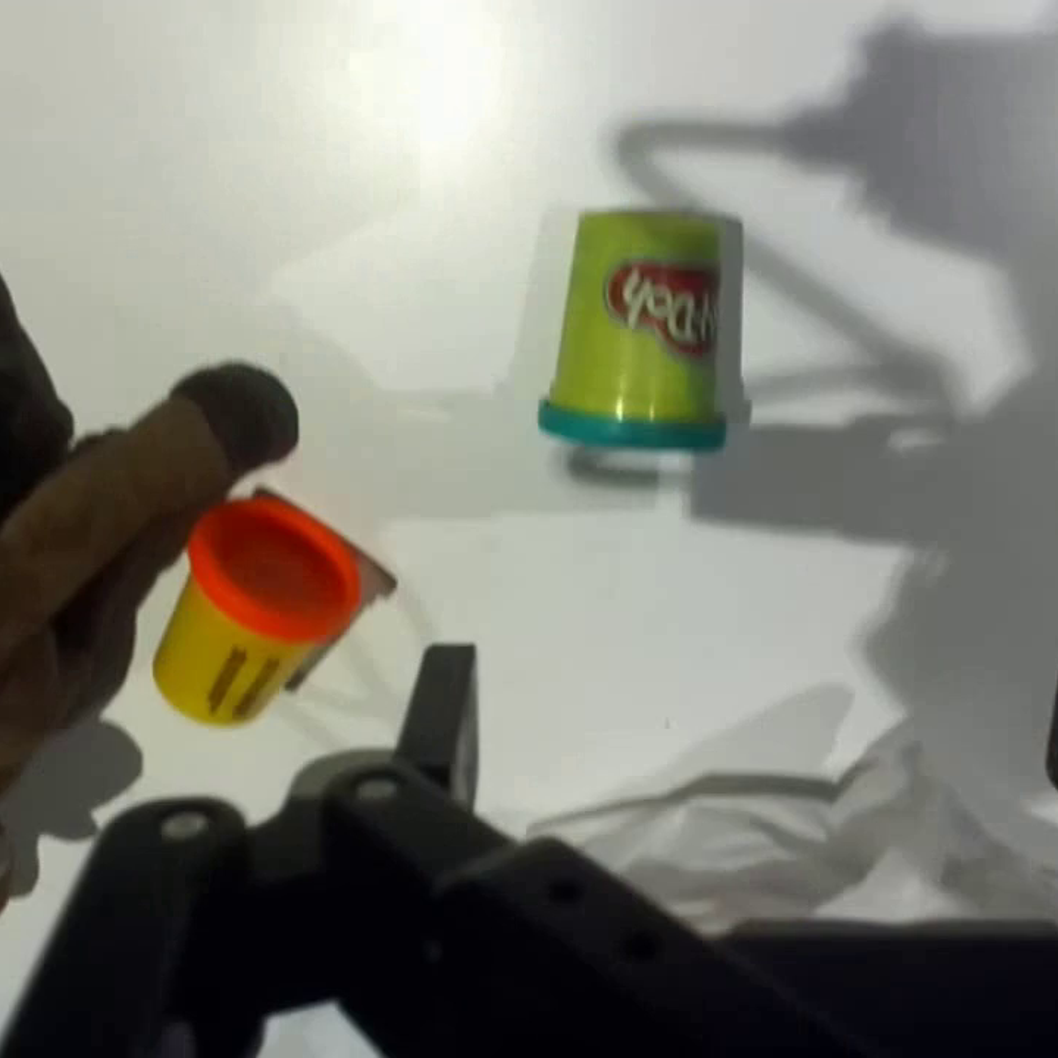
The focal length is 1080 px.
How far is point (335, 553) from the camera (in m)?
0.337
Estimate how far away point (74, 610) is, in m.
0.341
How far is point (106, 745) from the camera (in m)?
0.391
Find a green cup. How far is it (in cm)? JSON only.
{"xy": [637, 365], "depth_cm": 27.4}
